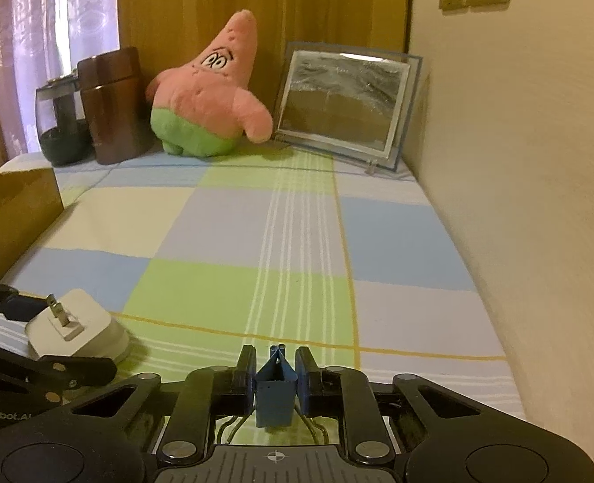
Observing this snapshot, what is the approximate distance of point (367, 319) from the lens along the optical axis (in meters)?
0.226

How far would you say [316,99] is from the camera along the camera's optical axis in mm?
462

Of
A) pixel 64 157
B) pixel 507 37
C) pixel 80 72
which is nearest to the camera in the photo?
pixel 507 37

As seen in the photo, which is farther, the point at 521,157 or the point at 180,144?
the point at 180,144

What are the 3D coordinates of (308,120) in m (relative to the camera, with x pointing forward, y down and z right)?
(0.477, -0.183, 0.020)

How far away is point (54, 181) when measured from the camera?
0.327m

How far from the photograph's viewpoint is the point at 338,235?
0.312 metres

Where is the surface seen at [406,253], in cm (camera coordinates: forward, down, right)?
(29.2, 1.0, 10.0)

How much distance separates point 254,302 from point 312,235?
10.1cm

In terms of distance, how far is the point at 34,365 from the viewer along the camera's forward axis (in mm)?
109

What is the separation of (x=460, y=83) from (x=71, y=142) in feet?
1.961

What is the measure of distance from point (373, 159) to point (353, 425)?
0.417 meters

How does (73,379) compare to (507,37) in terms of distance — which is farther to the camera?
(507,37)

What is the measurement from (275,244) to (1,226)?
0.290 metres

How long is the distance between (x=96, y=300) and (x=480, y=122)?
14.74 inches

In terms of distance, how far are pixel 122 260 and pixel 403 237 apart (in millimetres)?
267

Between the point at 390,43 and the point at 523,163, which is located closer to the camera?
the point at 523,163

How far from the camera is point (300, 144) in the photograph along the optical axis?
0.494 m

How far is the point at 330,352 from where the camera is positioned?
20.1cm

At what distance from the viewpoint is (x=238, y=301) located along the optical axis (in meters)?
0.235

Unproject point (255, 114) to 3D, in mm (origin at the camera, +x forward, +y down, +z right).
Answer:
(427, -174, -54)

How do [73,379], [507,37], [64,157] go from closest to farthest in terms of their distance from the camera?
[73,379]
[507,37]
[64,157]

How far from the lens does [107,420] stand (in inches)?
2.18
